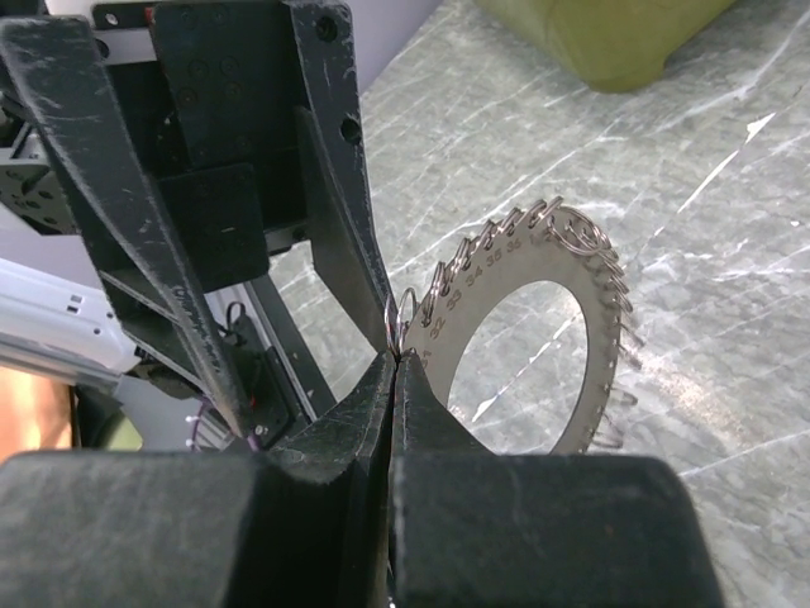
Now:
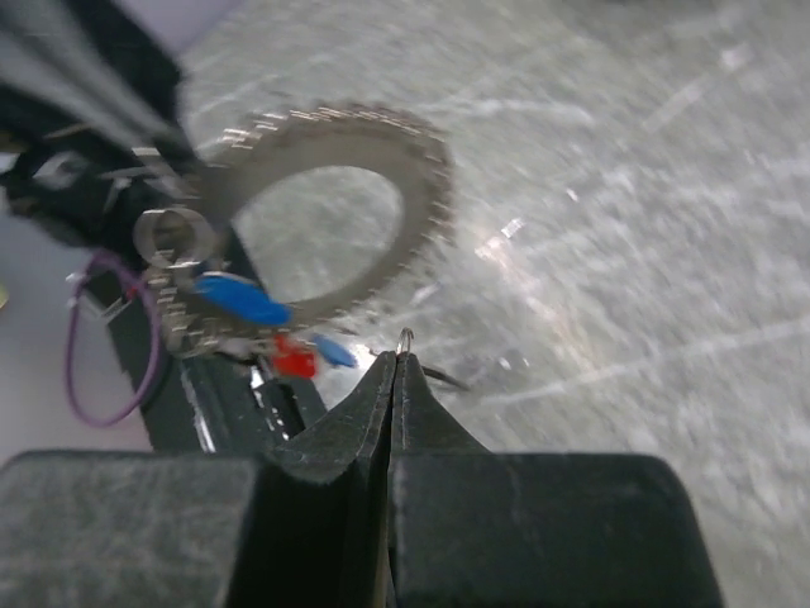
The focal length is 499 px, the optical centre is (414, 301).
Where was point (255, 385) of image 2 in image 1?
hidden
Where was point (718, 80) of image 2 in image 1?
[745, 150]
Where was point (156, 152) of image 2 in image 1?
moved
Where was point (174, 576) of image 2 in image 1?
on the gripper
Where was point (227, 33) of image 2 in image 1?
hidden
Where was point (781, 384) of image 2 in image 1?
out of view
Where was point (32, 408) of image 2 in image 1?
hidden
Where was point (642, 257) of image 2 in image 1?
[697, 345]
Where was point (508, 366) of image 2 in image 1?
hidden
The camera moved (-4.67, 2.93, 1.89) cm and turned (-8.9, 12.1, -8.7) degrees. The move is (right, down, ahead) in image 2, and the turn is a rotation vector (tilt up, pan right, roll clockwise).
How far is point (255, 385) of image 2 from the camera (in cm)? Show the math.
Match in image 1: hidden, so can't triangulate
Depth: about 42.2 cm
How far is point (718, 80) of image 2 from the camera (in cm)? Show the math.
Match in image 1: (745, 150)
Lens distortion: small
Without the rotation = (745, 150) rotated by (8.9, -12.1, 8.7) degrees = (645, 126)
Shift in x = 645 - 718 = -73 px
Pixels from centre = 645 - 414 = 231 px
Depth = (focal length * move right - pixels from centre * move ahead) / shift = (499 * (-4.67) - 231 * 1.89) / (-73) = (-2330.33 - 436.59) / (-73) = -2766.92 / (-73) = 37.9 cm
